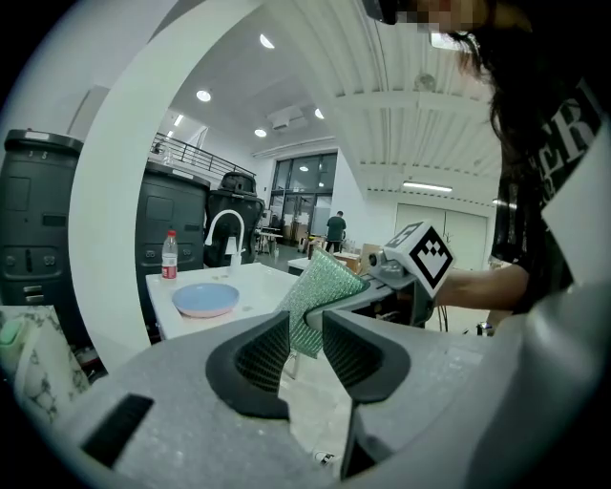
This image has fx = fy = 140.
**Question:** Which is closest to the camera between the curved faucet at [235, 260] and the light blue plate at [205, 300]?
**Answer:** the light blue plate

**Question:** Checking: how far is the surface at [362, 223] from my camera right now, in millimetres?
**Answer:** approx. 4969 millimetres

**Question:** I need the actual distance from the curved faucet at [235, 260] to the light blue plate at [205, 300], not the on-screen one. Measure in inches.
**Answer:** approx. 12 inches

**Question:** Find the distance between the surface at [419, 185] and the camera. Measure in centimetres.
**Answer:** approx. 289 centimetres

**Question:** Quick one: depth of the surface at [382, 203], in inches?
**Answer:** approx. 184 inches

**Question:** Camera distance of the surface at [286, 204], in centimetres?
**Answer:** approx. 680 centimetres

